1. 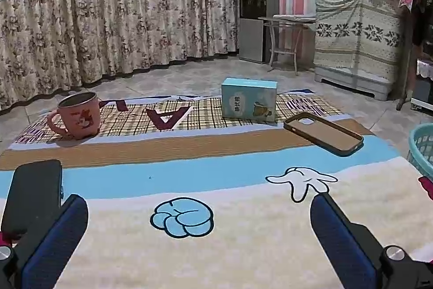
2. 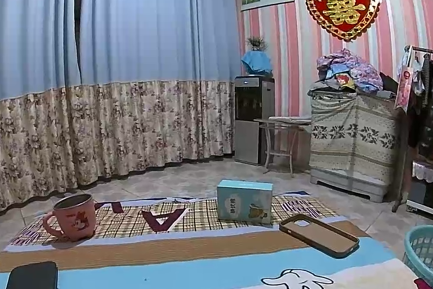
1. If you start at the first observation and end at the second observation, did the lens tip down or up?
up
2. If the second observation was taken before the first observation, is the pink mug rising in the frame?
yes
